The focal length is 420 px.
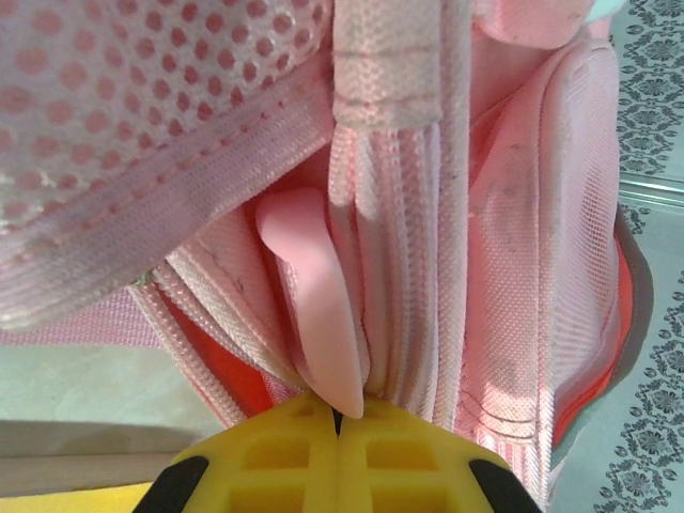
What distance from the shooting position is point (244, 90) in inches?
2.60

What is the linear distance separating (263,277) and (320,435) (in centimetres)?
3.1

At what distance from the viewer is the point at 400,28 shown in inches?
2.56

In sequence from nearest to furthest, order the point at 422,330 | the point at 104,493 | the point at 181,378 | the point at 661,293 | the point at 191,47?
the point at 191,47
the point at 422,330
the point at 104,493
the point at 181,378
the point at 661,293

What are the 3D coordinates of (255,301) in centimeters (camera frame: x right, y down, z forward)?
(-1.5, 0.8, 8.0)

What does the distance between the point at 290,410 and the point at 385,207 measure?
43 mm

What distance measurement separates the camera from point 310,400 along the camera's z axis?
0.08 m

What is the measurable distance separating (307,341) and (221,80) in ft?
0.15

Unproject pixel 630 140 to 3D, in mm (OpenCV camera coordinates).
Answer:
(418, -169, 589)

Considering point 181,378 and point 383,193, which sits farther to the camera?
point 181,378

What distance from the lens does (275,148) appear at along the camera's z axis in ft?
0.23

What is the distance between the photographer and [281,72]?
0.07 m

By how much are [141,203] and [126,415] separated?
10.8 cm

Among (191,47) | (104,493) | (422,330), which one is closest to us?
(191,47)

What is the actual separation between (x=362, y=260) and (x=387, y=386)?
0.03 metres

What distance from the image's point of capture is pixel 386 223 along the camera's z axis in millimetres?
76

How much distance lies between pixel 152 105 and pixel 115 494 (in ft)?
0.41

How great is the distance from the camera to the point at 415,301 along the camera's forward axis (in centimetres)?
8.1

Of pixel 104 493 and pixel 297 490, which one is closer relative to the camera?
pixel 297 490

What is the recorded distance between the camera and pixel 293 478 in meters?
0.07

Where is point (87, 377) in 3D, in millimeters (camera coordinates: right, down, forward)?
(-74, 35, 125)

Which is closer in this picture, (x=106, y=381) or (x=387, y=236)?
(x=387, y=236)

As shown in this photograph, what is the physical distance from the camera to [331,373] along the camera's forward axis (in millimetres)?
79
